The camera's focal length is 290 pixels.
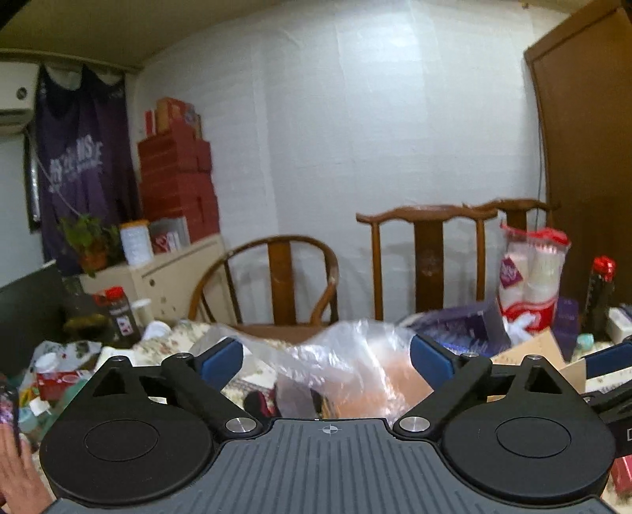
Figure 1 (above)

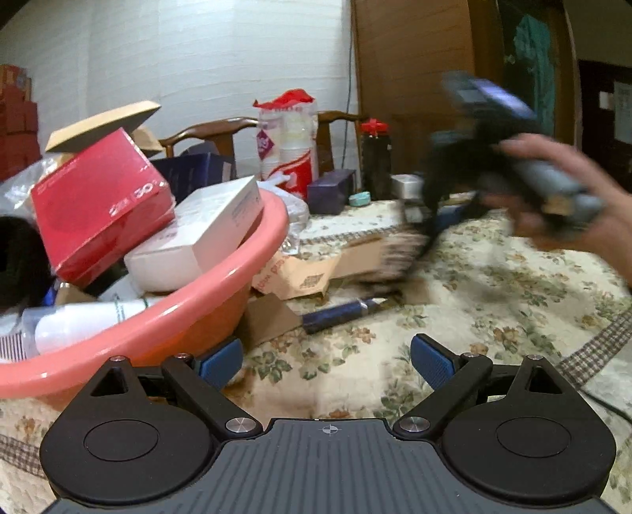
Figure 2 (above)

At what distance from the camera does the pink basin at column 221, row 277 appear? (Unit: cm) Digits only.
13.6
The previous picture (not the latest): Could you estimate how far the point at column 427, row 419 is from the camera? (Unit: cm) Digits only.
6.3
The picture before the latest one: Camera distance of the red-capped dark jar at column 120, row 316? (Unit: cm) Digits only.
61.3
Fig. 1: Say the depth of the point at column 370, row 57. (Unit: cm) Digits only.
111.8
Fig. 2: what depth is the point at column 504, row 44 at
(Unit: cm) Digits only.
68.4
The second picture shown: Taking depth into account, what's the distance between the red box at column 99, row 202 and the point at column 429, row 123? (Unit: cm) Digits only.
114.2
